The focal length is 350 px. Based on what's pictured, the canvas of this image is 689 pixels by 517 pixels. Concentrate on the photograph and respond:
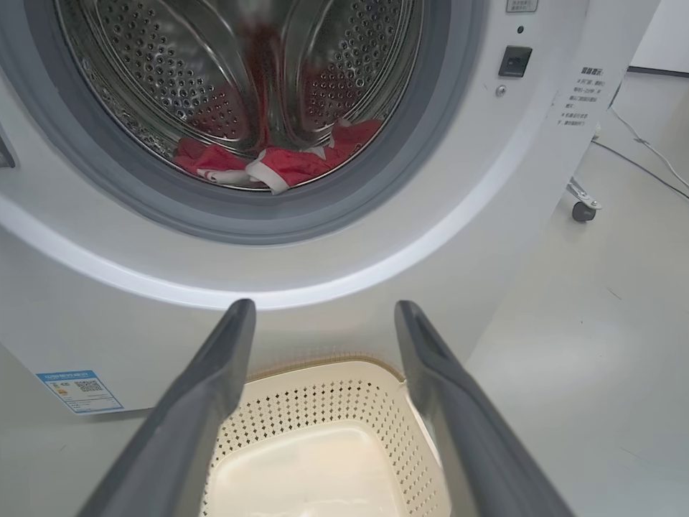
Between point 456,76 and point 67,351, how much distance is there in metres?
0.45

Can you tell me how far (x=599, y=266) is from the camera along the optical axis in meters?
0.85

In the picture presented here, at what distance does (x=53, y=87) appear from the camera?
0.22 meters

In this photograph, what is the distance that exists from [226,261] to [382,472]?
1.125 ft

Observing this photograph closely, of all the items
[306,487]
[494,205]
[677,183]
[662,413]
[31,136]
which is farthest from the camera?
[677,183]

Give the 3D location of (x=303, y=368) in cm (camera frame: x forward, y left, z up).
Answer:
(41.1, 4.9, -13.2)

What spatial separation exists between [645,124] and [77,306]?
2.29 metres

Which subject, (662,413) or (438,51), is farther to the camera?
(662,413)

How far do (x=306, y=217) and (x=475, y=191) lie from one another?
0.522 ft

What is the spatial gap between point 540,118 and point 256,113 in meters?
0.44

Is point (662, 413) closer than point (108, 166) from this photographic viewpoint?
No

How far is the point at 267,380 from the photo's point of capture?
1.311 ft

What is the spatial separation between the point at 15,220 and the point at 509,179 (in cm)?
40.9

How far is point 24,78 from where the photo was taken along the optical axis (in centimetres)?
21.3

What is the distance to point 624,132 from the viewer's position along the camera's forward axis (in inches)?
62.75

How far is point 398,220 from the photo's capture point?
1.130 ft

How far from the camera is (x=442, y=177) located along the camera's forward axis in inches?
12.64

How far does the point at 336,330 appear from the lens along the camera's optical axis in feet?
1.35

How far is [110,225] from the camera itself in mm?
290

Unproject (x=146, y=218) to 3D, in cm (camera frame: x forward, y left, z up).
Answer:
(29.5, 17.1, 3.4)

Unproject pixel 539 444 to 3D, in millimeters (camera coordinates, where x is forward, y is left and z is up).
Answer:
(499, -285, -273)

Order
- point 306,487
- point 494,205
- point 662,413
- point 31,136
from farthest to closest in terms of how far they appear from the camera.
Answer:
point 662,413
point 306,487
point 494,205
point 31,136

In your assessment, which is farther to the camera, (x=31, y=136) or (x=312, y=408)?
(x=312, y=408)
